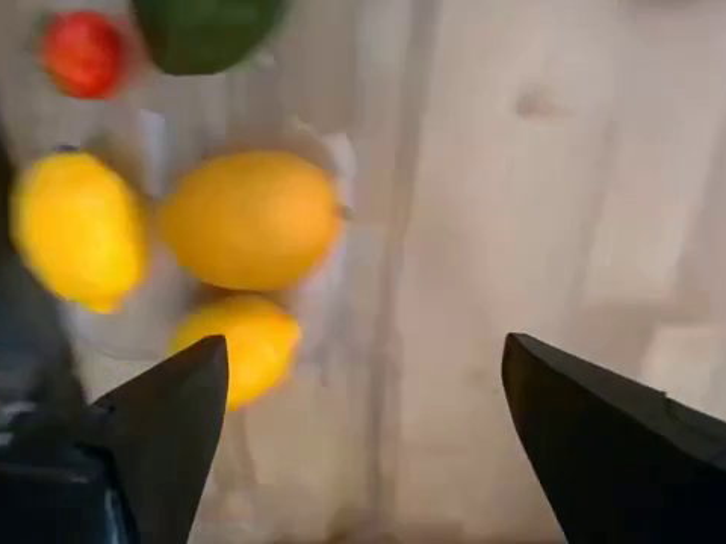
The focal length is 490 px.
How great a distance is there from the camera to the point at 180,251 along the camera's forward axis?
0.643 ft

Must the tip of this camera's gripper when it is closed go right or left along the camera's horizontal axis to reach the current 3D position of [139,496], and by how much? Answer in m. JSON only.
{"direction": "left", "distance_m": 0.031}

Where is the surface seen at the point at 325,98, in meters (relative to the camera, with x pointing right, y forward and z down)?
(-0.017, 0.218, -0.076)

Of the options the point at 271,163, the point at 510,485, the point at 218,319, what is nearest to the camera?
the point at 271,163

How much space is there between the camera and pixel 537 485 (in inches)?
13.22

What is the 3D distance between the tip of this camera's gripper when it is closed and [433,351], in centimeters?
17.9

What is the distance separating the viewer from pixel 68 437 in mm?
61

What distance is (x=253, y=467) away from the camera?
31.3 centimetres

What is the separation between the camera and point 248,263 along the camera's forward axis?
0.19 m

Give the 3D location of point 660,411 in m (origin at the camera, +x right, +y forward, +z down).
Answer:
(0.041, 0.073, 0.020)

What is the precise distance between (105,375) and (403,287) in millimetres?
178

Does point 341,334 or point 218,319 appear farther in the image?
point 341,334

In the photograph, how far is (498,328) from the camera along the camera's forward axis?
27.9 cm

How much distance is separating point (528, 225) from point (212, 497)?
26.2cm

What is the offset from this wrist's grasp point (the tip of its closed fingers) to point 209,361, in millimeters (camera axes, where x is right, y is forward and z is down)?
(-29, -21, -3)

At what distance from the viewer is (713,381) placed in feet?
1.00

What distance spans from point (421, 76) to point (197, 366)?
0.18 metres

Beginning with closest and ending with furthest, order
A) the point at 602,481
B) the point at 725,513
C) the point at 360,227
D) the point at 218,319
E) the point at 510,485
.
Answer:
the point at 725,513 < the point at 602,481 < the point at 218,319 < the point at 360,227 < the point at 510,485

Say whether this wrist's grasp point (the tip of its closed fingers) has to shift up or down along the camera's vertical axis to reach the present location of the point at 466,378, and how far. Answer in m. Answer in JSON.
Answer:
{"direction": "down", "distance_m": 0.043}

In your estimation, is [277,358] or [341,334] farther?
[341,334]

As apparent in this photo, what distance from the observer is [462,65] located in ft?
0.71

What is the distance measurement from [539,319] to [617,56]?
13.2 cm

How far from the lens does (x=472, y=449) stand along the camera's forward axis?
0.32 m

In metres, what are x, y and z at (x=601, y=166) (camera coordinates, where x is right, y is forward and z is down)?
(0.111, 0.243, -0.049)

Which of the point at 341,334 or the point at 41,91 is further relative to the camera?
the point at 341,334

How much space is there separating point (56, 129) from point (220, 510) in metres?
0.26

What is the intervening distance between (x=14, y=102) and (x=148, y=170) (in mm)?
64
